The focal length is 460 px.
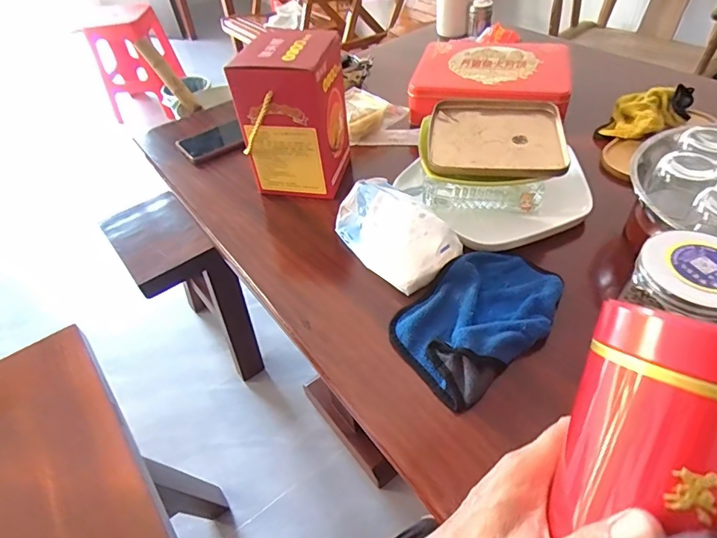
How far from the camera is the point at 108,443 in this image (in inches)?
23.99

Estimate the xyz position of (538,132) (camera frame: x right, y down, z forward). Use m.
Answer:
(0.215, -0.162, 0.542)

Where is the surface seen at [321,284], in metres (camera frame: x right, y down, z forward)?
(-0.054, 0.022, 0.663)

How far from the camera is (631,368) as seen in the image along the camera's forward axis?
0.666 ft

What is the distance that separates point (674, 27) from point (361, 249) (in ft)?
3.936

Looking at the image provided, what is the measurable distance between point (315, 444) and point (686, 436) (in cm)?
96.9

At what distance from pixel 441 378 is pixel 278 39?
0.380 metres

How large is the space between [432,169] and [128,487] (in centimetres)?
56.2

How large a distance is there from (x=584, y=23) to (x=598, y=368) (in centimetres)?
133.8

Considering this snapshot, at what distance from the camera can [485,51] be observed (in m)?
0.686

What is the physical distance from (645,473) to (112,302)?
1247mm

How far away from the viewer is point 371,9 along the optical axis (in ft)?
5.600

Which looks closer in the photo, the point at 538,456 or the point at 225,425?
the point at 538,456

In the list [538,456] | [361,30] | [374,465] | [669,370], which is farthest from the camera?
[361,30]

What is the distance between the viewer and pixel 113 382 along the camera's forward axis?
1.077 meters

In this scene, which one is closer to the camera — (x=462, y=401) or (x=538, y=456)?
(x=538, y=456)

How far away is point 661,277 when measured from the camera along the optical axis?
1.126 ft

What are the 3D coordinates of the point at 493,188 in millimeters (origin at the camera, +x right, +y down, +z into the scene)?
(150, -89, 506)

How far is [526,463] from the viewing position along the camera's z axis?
0.783 feet

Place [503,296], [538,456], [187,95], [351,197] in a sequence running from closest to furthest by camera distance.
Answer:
[538,456] < [503,296] < [351,197] < [187,95]

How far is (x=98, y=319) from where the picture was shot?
1.172 meters

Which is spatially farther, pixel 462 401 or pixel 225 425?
pixel 225 425

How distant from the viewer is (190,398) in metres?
1.042
